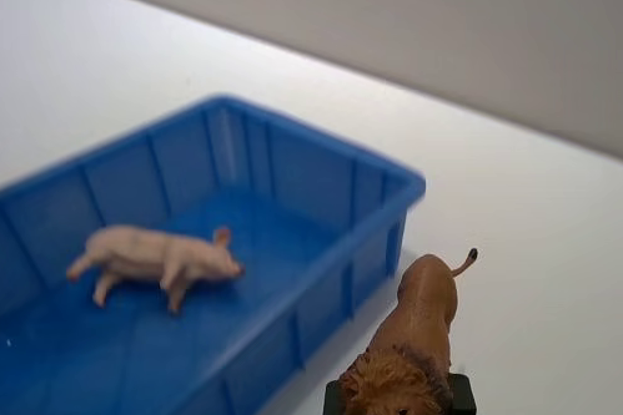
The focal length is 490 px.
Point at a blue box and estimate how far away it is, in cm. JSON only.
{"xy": [322, 138], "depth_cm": 33.0}
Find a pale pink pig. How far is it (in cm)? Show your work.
Location: (155, 254)
Edge pixels: (69, 265), (242, 272)
Size in the image = √((242 - 69)² + (272 - 265)²) = 173 px
Physical size ≈ 9.7 cm
Distance from the camera = focal length · physical size / size in the image = 490 · 9.7 / 173 = 27.5 cm
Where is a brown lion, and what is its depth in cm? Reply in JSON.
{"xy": [405, 345], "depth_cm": 15.7}
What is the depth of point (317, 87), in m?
0.543
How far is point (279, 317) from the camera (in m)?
0.221
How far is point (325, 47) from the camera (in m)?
0.594
